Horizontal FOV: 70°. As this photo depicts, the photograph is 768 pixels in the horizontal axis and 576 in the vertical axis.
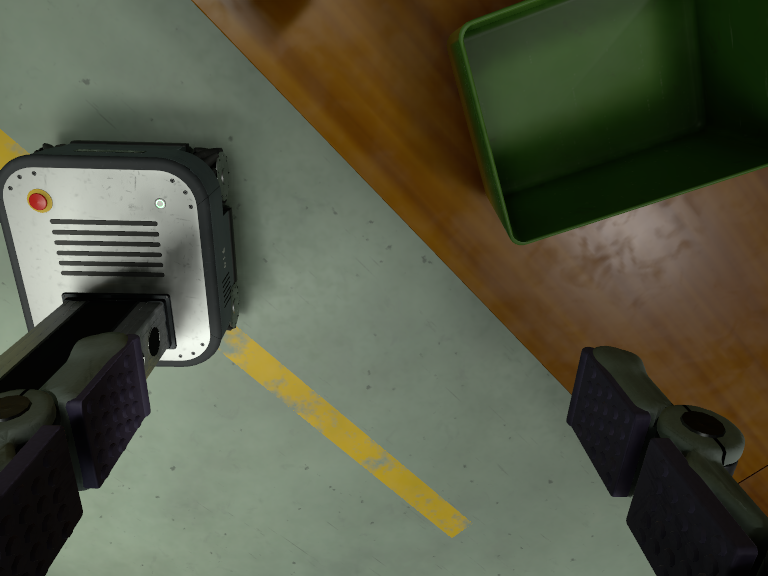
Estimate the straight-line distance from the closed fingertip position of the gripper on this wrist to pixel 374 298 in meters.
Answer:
1.310

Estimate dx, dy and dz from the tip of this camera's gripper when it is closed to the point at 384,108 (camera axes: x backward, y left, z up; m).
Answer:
(-0.309, -0.006, 0.168)

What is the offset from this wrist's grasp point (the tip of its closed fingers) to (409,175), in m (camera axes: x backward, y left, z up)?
(-0.332, -0.027, 0.118)

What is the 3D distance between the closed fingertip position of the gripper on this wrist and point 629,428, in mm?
61

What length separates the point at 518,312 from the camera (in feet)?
1.722

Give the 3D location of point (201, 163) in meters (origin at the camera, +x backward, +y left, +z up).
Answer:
(-1.146, 0.380, 0.259)

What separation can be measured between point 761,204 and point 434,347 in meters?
1.069

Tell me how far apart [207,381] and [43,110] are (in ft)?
2.539

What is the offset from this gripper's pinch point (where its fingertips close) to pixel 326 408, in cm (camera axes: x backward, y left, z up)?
(-144.3, 16.0, -32.4)

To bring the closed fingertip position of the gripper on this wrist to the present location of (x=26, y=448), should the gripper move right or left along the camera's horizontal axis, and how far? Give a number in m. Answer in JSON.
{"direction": "left", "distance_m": 0.055}

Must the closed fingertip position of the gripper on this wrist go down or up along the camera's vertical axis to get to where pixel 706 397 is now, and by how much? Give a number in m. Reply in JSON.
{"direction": "down", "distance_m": 0.091}

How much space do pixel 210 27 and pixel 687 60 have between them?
1.038 metres

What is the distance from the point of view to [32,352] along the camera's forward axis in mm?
943

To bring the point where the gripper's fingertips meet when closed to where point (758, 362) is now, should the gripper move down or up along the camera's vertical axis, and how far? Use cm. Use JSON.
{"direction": "down", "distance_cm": 5.3}

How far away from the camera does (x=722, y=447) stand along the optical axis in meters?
0.101

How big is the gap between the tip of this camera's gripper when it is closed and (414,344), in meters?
1.378

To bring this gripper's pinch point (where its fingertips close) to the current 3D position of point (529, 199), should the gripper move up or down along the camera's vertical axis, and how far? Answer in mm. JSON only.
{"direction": "up", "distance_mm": 94}

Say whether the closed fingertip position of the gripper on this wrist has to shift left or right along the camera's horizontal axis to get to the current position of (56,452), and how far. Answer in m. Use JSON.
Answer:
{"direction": "left", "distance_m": 0.053}

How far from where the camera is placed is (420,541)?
70.83 inches

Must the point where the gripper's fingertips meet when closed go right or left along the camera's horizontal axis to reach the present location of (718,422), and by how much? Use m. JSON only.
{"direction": "right", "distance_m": 0.070}
